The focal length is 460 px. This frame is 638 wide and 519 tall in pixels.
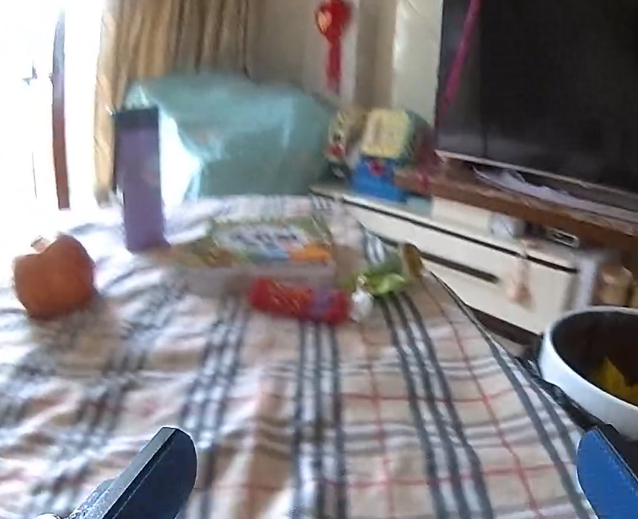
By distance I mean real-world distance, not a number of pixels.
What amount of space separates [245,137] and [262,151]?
10.5 centimetres

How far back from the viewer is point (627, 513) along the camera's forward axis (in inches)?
2.63

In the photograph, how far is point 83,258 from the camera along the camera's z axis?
44.4 centimetres

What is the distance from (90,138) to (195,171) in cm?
101.5

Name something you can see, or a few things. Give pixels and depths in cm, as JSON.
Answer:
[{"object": "red wrapper", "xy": [300, 299], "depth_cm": 41.8}]

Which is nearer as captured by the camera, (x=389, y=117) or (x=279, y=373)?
(x=279, y=373)

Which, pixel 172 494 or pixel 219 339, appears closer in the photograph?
pixel 172 494

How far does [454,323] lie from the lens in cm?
39.9

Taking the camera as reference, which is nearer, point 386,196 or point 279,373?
point 279,373

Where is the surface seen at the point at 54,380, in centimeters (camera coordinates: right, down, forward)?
(-20.9, 8.7, 31.1)

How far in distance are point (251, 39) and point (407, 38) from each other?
1.22 meters

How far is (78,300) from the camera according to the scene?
430 millimetres

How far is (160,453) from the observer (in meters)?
0.09

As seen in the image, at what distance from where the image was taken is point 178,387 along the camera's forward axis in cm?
31.6

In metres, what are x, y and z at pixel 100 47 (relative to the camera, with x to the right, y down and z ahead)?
(-1.188, -1.128, 2.100)

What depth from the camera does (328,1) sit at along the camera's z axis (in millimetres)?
1964

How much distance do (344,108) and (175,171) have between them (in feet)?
2.50

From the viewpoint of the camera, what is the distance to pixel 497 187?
4.593 ft
